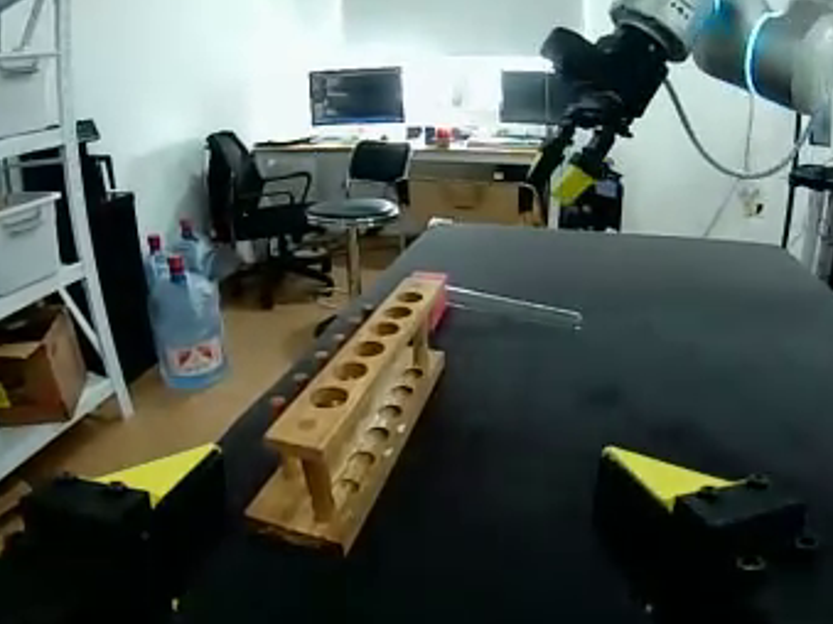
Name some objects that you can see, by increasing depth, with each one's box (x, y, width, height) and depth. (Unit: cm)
- wooden test tube rack: [246, 278, 199, 275]; 25.6 cm
- large blue water bottle: [150, 255, 76, 136]; 169.3 cm
- round stool: [307, 199, 94, 98]; 188.4 cm
- black office chair: [206, 130, 128, 180]; 253.6 cm
- computer monitor: [499, 71, 69, 54]; 256.6 cm
- computer monitor: [310, 69, 95, 59]; 289.9 cm

